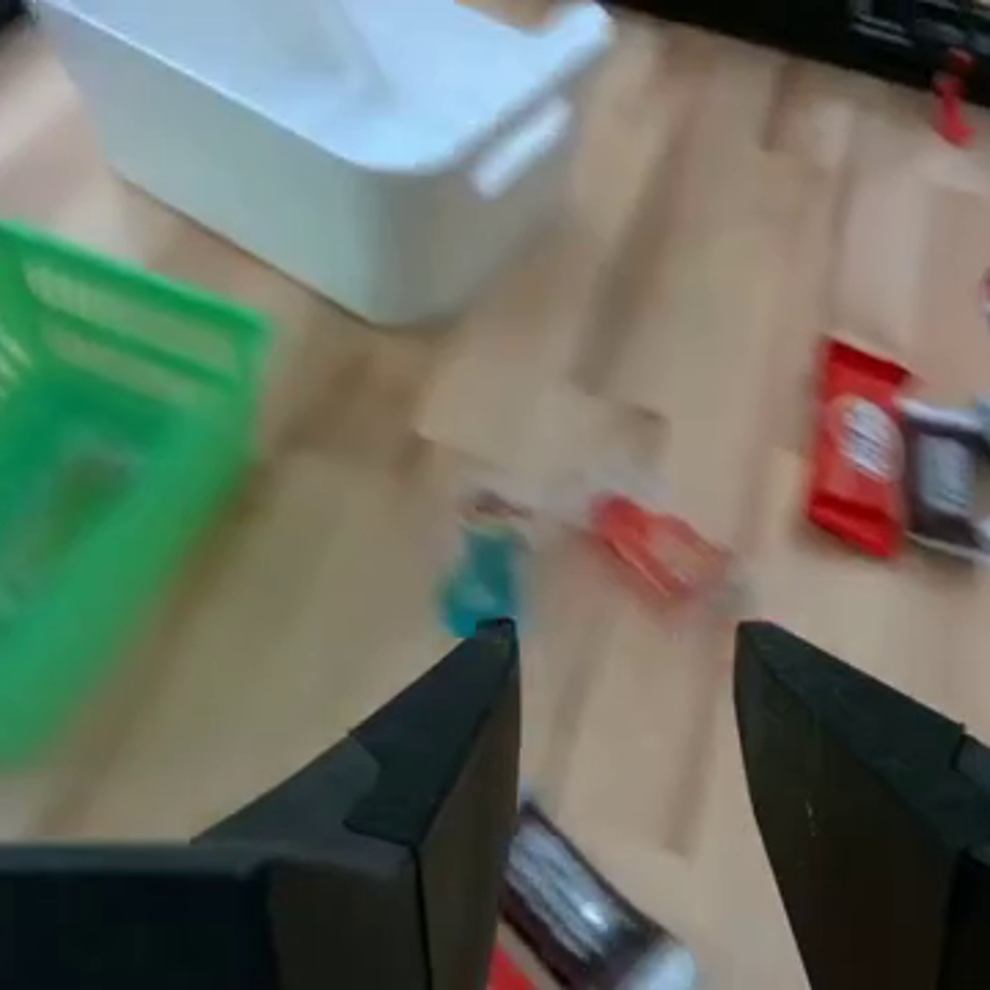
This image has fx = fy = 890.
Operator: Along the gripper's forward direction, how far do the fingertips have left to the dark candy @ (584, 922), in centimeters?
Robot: 8.6cm more.
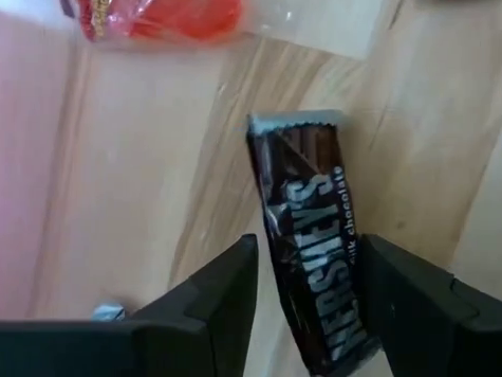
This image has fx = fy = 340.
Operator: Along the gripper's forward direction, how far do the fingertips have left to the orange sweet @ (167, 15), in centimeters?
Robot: 2.3cm more.
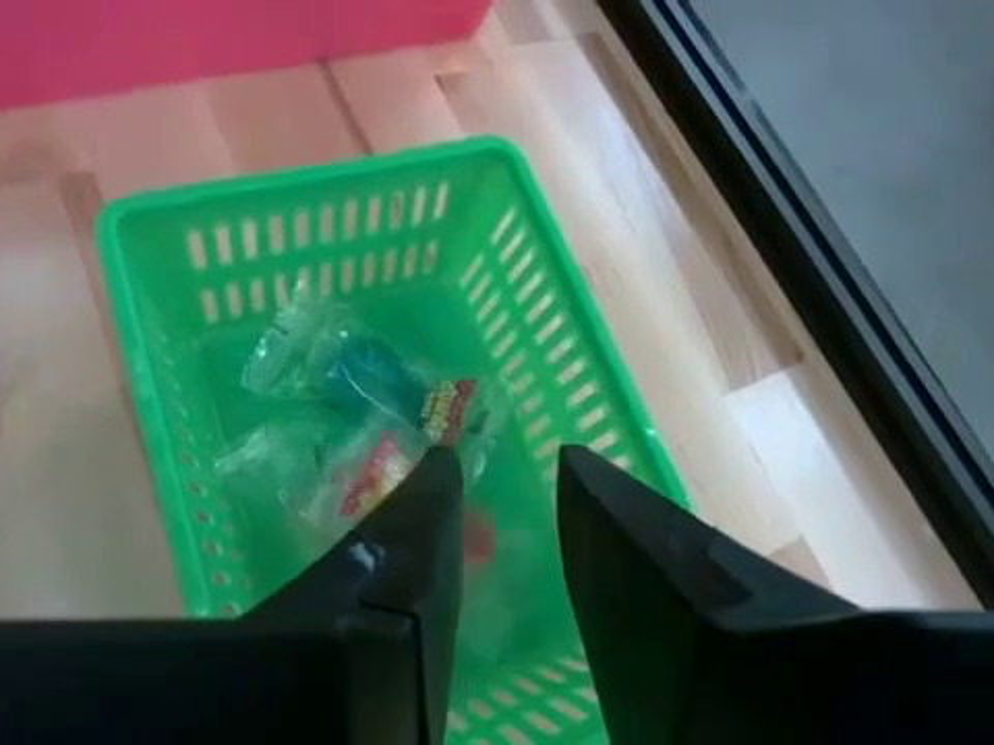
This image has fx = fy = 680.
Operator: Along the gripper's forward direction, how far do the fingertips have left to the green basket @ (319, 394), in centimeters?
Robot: 9.2cm more.
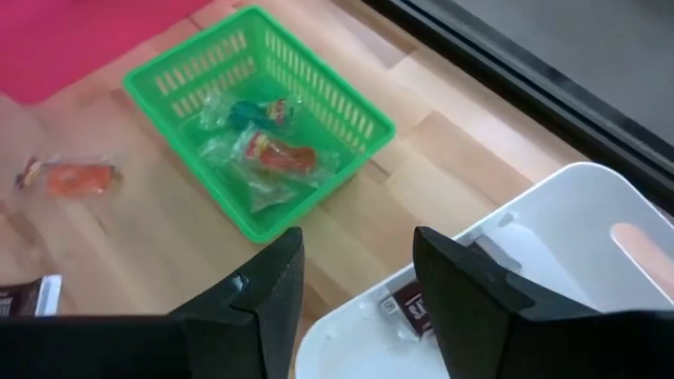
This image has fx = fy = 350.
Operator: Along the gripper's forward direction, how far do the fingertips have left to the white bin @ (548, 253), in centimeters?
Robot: 11.3cm more.
